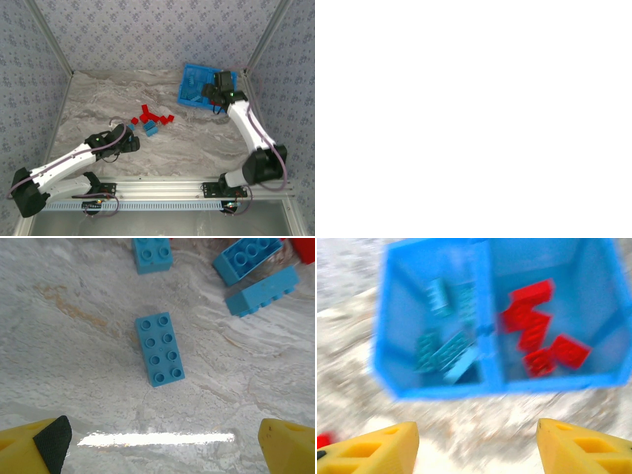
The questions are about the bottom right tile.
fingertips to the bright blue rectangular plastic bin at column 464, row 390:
16.9cm
